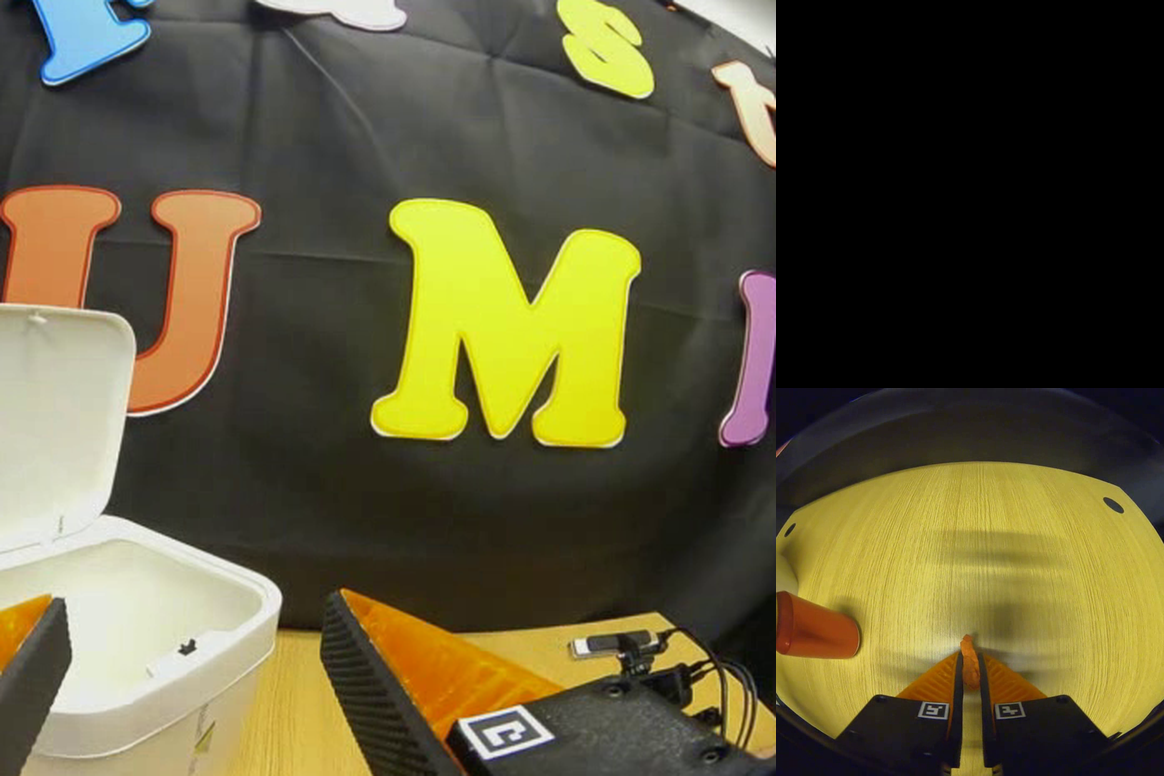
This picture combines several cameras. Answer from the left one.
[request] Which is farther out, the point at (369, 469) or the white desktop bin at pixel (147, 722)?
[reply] the point at (369, 469)
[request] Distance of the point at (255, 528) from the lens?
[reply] about 558 mm
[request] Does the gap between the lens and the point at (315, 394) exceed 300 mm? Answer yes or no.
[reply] yes
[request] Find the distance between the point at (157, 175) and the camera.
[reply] about 510 mm
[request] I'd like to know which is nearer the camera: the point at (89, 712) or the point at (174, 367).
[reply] the point at (89, 712)
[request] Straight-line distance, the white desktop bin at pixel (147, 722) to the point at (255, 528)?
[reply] about 374 mm
